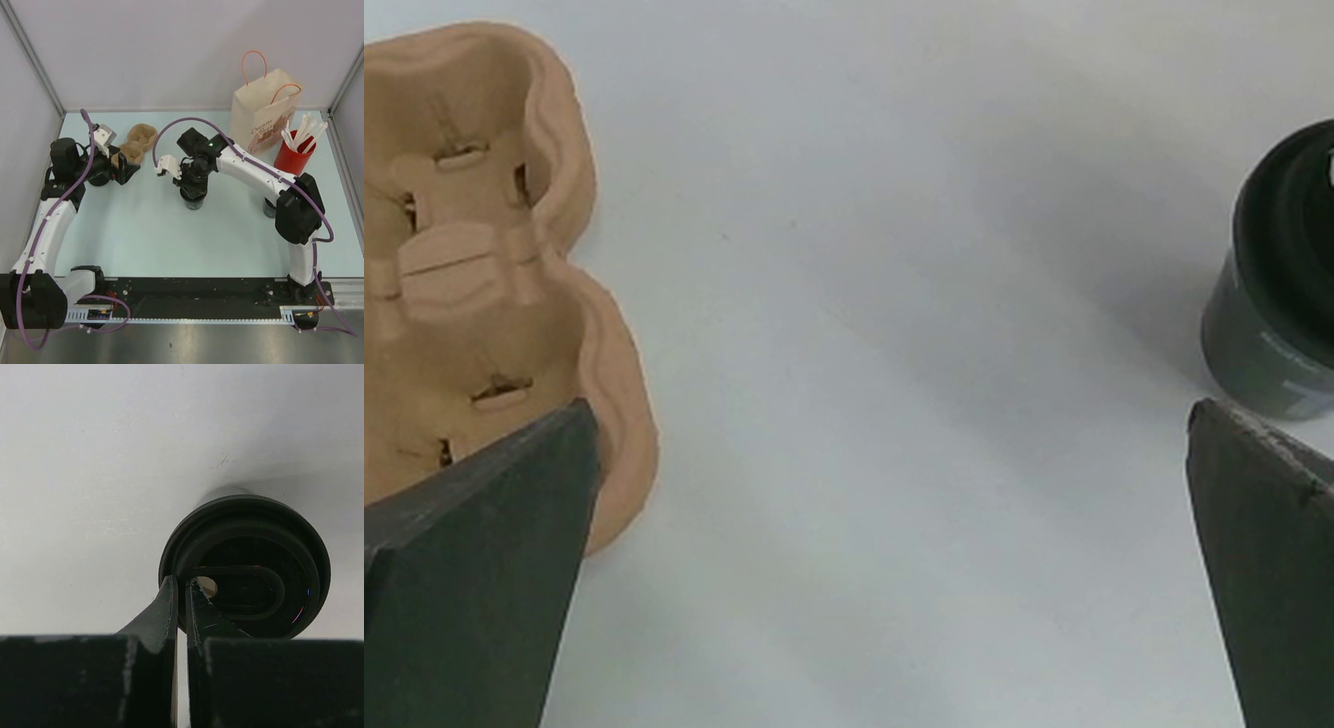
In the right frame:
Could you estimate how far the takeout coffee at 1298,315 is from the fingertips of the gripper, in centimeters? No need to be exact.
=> 20 cm away.
